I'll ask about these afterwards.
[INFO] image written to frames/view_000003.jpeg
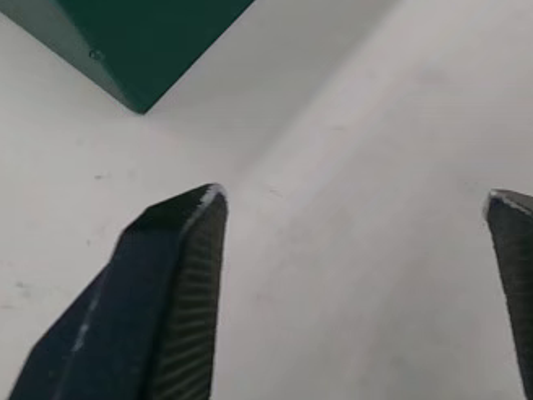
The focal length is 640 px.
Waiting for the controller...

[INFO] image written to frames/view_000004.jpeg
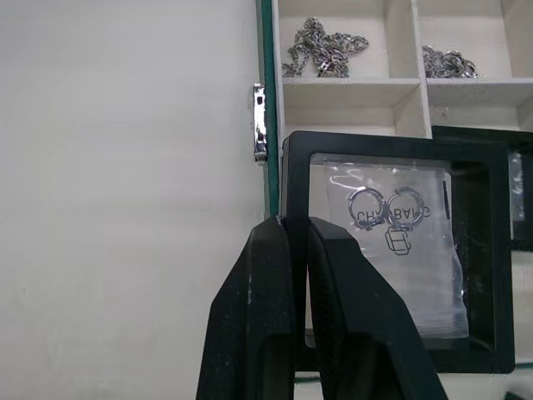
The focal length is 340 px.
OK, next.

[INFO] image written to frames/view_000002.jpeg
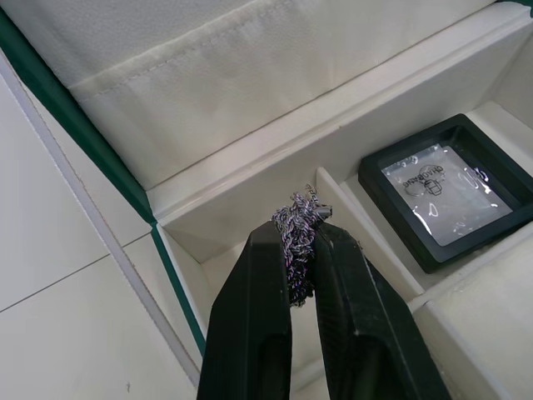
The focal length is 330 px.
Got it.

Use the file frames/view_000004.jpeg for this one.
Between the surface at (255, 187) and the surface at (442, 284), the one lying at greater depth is the surface at (255, 187).
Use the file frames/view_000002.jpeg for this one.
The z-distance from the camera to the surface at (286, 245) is 9.0 centimeters.
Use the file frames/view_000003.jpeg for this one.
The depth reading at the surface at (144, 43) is 17.2 centimeters.
